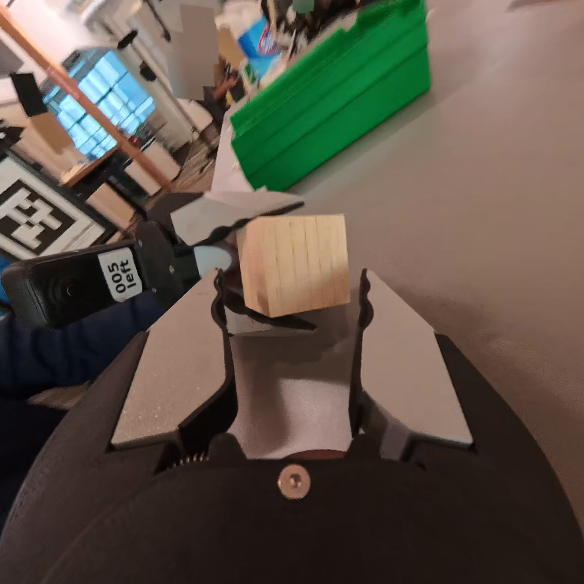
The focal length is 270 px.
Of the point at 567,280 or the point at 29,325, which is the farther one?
the point at 29,325

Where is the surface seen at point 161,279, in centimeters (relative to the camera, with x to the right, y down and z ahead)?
(-10.4, -1.0, 21.9)

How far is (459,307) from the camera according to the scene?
0.560 feet

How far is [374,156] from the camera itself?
34.6 cm

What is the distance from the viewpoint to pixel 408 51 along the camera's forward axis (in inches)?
13.32

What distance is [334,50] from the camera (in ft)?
1.568

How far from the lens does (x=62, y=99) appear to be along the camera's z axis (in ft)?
14.355

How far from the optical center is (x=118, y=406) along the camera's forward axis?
6.7 centimetres

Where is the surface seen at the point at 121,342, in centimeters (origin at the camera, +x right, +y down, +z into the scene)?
(-22.4, 6.7, 36.0)

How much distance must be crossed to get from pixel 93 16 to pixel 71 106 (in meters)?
1.654

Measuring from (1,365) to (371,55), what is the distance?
58.4 cm

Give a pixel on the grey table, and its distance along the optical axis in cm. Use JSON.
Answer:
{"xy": [495, 216], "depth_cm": 19.7}

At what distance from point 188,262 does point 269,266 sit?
9.6 cm

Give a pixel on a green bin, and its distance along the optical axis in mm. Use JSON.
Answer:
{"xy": [330, 111], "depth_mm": 364}

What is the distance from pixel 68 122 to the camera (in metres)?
4.518

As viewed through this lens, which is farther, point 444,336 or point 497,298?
point 497,298

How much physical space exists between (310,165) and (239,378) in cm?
32.6

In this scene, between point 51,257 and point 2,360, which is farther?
point 2,360

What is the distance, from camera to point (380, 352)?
0.269 feet
